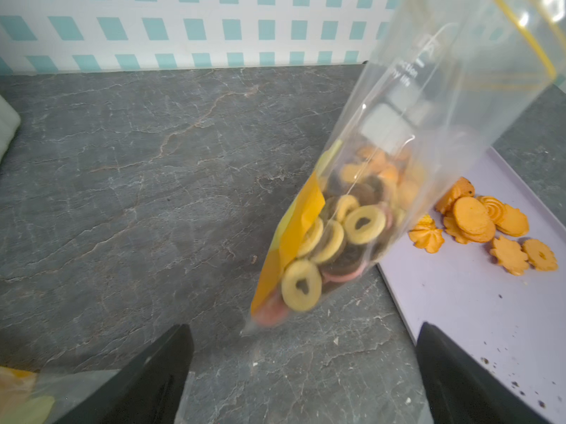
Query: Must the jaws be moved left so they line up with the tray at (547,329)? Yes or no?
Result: No
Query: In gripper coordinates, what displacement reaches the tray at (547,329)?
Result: 26.2 centimetres to the right, 13.7 centimetres down and 10.8 centimetres forward
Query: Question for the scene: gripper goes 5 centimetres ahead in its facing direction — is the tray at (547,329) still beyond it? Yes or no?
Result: Yes
